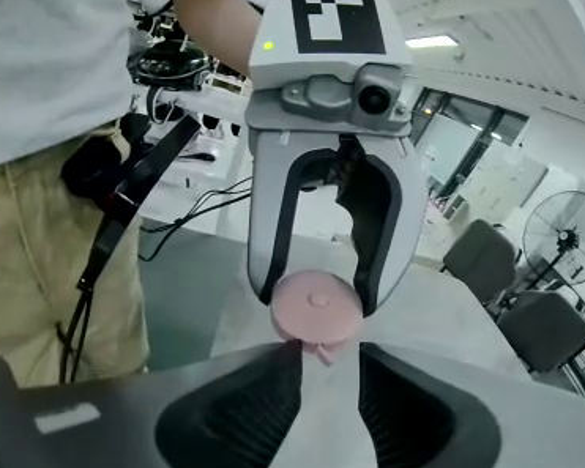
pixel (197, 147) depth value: 132.8 cm
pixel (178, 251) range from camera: 115.1 cm
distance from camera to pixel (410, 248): 11.4 cm
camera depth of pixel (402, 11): 221.0 cm
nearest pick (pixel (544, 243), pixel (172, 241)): Pixel (172, 241)
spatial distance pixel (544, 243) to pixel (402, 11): 335.6 cm
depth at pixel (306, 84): 11.8 cm
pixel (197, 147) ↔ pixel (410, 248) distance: 145.8 cm
